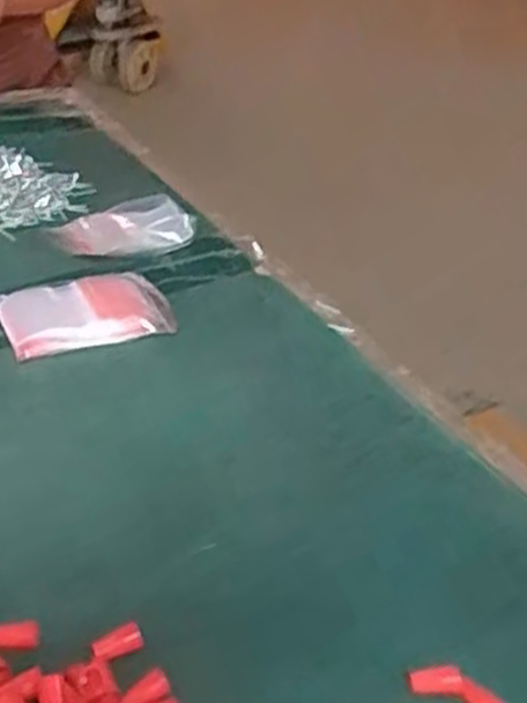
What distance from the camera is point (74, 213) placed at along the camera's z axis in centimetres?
77.5

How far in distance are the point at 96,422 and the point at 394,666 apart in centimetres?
21.9

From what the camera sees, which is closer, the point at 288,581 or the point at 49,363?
the point at 288,581

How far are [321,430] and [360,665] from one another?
0.546 feet

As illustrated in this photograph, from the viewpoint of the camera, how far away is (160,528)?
0.51 meters

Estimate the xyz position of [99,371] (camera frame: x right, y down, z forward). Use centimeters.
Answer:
(-10.7, 1.3, 60.2)

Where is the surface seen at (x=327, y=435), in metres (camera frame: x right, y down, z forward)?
(0.039, 0.051, 0.586)

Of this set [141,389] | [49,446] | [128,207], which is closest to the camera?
[49,446]

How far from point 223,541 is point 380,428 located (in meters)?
0.14

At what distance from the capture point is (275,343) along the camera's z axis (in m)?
0.65

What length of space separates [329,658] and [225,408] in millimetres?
181

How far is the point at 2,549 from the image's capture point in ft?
1.56

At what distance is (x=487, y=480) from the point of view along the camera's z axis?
574 millimetres

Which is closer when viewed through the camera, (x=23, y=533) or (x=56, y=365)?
(x=23, y=533)

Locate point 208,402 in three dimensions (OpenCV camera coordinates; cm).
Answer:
(-3.5, 3.2, 59.1)

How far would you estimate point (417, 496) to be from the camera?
555 millimetres

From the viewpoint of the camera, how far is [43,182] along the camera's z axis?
0.80 metres

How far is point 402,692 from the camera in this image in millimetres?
441

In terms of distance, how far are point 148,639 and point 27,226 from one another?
402 millimetres

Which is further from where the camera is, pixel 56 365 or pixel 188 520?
pixel 56 365

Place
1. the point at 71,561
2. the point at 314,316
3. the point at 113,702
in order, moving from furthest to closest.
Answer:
the point at 314,316 → the point at 71,561 → the point at 113,702

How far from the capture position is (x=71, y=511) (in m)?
0.50

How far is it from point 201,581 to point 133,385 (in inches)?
6.15
